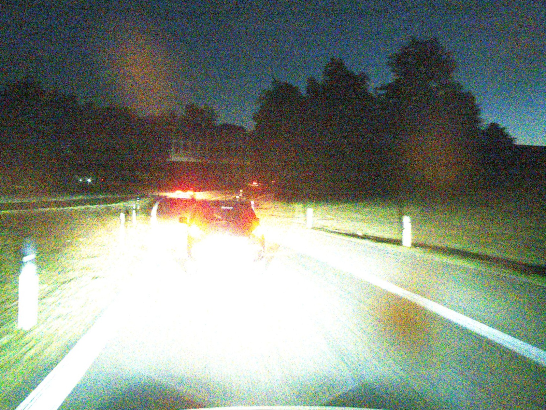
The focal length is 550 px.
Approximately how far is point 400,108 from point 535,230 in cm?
2599

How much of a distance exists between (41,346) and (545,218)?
2477 centimetres

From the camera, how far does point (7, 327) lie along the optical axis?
6.53m

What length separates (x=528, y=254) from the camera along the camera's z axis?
17.8 meters

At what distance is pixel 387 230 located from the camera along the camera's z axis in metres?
28.6

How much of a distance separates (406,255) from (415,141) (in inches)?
1331

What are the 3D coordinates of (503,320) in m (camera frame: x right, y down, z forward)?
(2.94, 1.40, 7.11)

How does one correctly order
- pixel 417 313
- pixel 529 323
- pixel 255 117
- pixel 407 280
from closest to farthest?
pixel 529 323 < pixel 417 313 < pixel 407 280 < pixel 255 117

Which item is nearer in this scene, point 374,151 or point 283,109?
point 374,151

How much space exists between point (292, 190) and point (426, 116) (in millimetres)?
14108

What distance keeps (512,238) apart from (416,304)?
50.7 feet

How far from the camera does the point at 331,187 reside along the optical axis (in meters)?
51.3

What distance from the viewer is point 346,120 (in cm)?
4678

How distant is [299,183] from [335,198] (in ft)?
13.3

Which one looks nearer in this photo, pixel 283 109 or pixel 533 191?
pixel 533 191

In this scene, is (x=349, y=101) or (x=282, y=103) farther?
(x=282, y=103)

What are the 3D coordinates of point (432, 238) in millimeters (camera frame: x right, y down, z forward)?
(6966, 1408, 24285)

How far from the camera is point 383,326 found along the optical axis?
676 centimetres

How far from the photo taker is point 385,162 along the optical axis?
46896 millimetres

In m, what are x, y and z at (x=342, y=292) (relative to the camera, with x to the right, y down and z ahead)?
(1.15, 1.38, 9.17)

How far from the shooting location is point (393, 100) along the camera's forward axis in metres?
48.8

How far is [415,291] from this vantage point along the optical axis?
924 centimetres

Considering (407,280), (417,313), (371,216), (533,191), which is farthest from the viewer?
(371,216)
